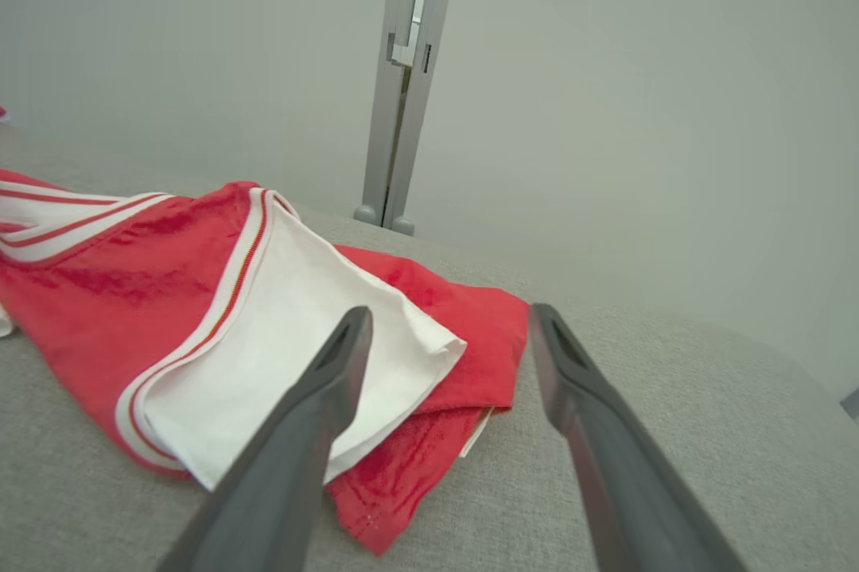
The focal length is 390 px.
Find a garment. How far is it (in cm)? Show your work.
Pixel: (179, 296)
Endpoints: (149, 467), (255, 185)
Size in pixels = sqrt((255 - 149)**2 + (467 - 185)**2) = 301 px
Actual size ~ 13.6 cm
Depth = focal length * actual size / size in pixels = 390 * 13.6 / 301 = 17.6 cm
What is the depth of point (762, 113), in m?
0.507
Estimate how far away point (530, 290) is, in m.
0.350
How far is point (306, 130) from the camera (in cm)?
62.3
